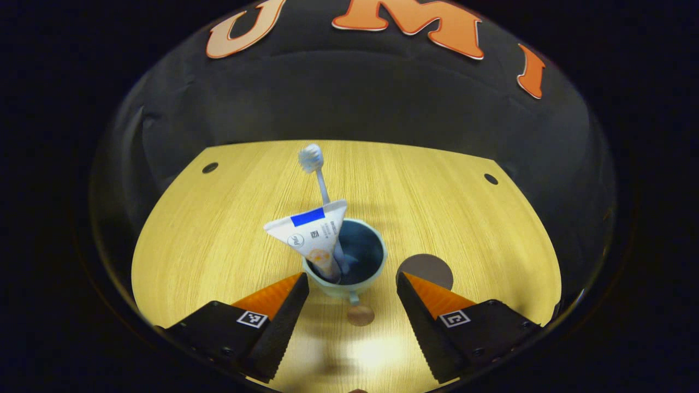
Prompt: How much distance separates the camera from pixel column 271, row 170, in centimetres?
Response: About 41.7 centimeters

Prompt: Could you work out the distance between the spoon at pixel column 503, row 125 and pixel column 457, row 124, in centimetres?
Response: No spoon in view, so I can't say.

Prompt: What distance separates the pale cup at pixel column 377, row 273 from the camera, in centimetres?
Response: About 14.3 centimeters

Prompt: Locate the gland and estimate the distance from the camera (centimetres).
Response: This photo doesn't show any gland.

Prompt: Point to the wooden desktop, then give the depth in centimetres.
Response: column 218, row 245, 25.5 centimeters

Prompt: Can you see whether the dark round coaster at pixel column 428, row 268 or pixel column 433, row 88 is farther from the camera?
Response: Pixel column 433, row 88

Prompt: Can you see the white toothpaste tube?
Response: Yes

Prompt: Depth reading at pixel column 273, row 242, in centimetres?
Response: About 27.7 centimeters

